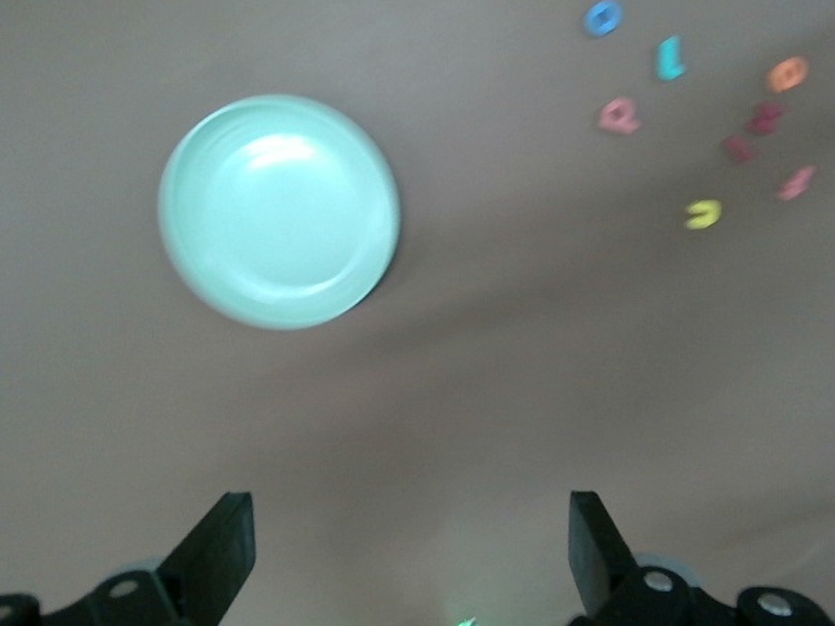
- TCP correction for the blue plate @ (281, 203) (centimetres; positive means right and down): -13.8, -12.1
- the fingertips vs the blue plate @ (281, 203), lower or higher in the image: lower
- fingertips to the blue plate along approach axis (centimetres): 32.6
